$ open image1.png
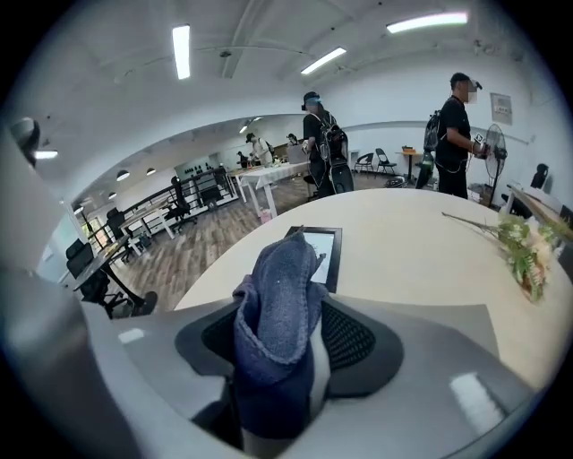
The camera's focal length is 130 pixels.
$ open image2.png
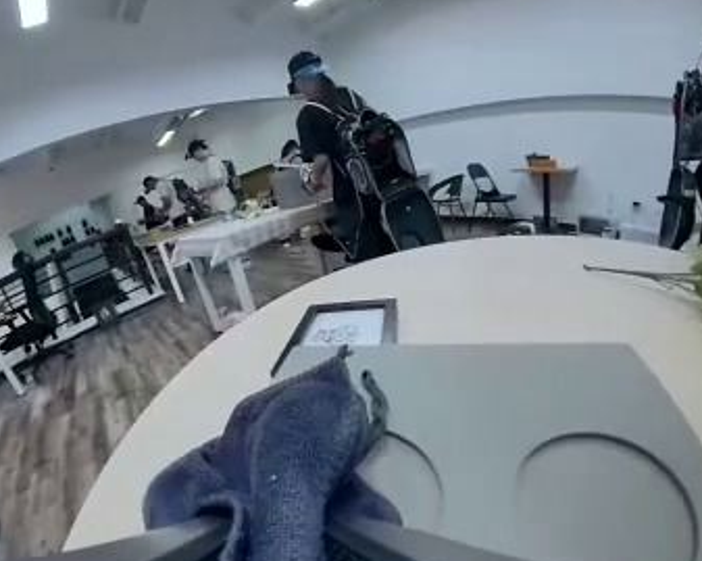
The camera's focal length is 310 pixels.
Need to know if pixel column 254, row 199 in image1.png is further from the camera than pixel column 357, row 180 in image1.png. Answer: no
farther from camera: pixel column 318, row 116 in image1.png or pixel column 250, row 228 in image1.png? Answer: pixel column 250, row 228 in image1.png
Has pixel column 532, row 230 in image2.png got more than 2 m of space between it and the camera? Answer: yes
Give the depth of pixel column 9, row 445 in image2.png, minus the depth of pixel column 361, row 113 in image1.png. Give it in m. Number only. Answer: -1.79
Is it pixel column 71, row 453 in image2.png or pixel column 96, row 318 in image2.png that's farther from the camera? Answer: pixel column 96, row 318 in image2.png
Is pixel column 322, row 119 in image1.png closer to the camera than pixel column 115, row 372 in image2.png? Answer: yes
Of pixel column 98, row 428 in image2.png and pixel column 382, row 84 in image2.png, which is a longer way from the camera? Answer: pixel column 382, row 84 in image2.png
